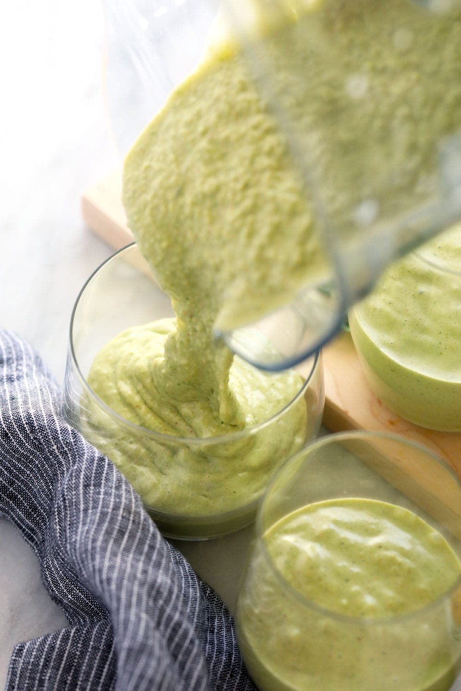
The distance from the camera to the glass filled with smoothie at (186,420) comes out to forty-one centimetres.
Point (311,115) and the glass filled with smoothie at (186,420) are sixteen centimetres apart.
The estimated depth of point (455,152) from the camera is twenty-nine centimetres.
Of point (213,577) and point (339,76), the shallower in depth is point (339,76).
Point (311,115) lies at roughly twenty-eight centimetres from the camera.
